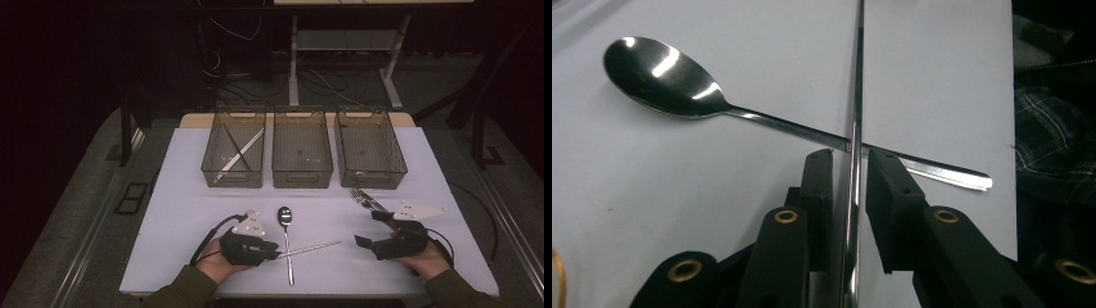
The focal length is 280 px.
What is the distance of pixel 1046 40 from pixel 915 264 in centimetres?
177.4

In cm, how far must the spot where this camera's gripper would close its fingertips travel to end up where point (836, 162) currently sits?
1.5

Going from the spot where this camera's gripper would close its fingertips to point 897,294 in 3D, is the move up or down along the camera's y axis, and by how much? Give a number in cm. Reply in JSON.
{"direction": "down", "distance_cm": 4.7}

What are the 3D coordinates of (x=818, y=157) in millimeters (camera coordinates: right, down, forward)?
(-2, 1, 96)

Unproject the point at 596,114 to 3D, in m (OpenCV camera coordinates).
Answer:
(-0.104, -0.018, 0.126)

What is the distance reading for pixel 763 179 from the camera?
0.123 m

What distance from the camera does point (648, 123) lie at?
0.419ft

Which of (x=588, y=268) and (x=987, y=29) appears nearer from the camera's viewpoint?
(x=588, y=268)

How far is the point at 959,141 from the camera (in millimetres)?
149

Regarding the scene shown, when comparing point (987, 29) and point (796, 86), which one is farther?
point (987, 29)

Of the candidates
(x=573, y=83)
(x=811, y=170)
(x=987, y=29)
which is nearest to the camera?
(x=811, y=170)

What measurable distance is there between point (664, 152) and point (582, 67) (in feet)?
0.218

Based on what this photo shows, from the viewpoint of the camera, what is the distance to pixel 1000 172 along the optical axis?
0.143m

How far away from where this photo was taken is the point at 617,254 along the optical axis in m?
0.101

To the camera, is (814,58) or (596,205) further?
(814,58)

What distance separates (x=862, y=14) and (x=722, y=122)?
0.122 m

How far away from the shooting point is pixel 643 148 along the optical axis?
0.398ft

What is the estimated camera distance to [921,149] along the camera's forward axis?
0.470 ft

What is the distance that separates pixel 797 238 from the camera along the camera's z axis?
0.198ft

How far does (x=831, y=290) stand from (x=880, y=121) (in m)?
0.089

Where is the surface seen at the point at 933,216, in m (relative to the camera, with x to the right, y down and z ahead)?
(0.027, 0.015, 0.068)

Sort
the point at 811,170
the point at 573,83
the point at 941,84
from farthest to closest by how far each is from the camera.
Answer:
the point at 941,84, the point at 573,83, the point at 811,170

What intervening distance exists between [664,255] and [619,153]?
0.050m

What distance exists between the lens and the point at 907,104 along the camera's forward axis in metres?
0.157

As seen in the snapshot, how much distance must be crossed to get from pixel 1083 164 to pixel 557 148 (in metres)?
0.336

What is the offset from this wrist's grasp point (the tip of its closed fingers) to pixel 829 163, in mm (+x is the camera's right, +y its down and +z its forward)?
(-8, -4, -22)

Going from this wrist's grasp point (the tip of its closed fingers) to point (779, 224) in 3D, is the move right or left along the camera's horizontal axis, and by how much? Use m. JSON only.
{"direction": "left", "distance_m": 0.020}
